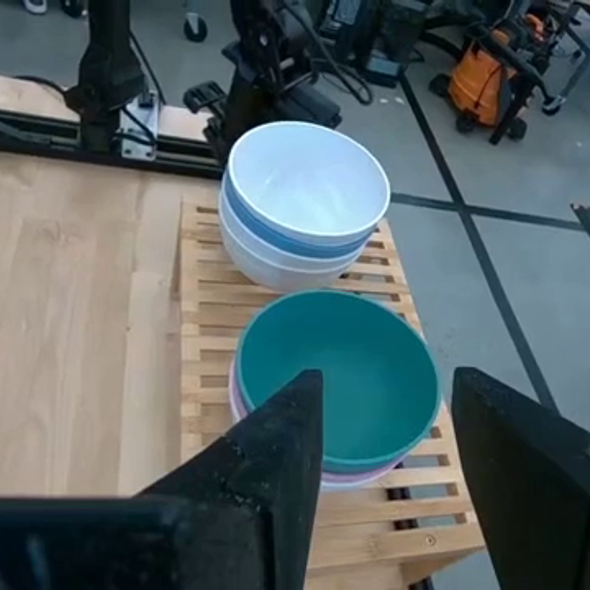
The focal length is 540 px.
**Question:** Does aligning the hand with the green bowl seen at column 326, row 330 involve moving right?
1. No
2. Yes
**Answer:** 1. No

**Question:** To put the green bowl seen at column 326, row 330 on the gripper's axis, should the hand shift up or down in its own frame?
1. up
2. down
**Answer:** 2. down

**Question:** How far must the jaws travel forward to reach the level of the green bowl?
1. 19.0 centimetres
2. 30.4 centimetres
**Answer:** 2. 30.4 centimetres

